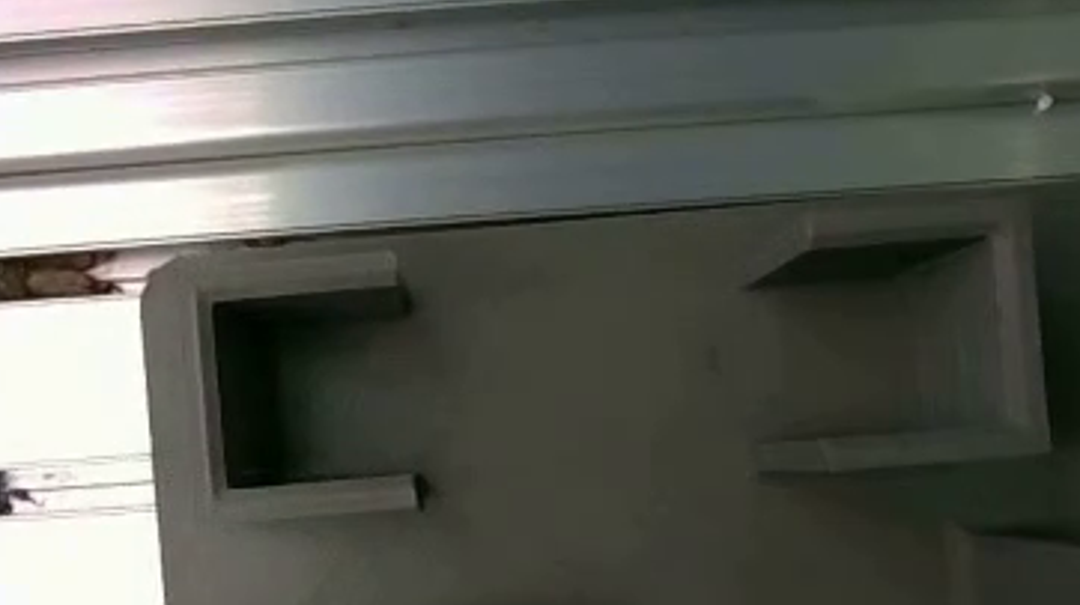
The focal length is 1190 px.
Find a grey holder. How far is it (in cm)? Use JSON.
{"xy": [905, 335], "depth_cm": 20.9}
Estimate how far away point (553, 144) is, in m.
0.218
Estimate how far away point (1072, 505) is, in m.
0.212
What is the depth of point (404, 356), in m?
0.214
